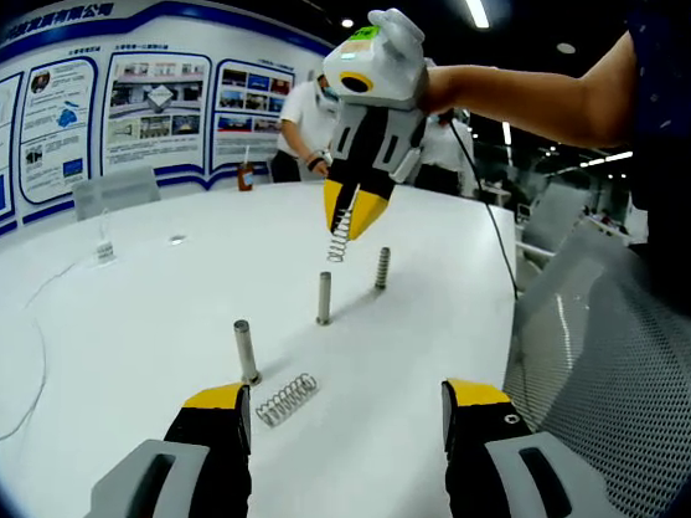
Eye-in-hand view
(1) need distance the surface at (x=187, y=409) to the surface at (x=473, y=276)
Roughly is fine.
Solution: 46cm
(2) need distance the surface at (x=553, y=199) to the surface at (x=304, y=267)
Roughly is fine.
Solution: 142cm
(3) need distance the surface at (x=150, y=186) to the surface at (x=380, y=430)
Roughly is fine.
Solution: 125cm
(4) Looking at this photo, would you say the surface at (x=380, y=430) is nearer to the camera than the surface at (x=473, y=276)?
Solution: yes
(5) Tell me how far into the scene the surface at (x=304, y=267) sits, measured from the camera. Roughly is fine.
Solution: 40cm
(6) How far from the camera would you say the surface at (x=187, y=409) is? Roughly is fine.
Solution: 7cm
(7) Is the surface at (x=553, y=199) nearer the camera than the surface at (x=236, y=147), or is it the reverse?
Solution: the surface at (x=553, y=199)
